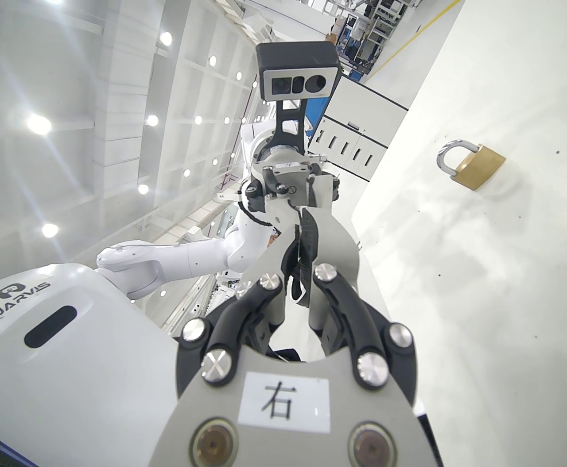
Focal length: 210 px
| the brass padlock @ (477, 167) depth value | 23.7cm. |
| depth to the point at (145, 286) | 51.9cm. |
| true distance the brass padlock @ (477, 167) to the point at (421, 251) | 13.6cm. |
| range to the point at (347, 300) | 8.3cm. |
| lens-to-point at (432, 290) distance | 26.7cm. |
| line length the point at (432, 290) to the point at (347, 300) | 25.7cm. |
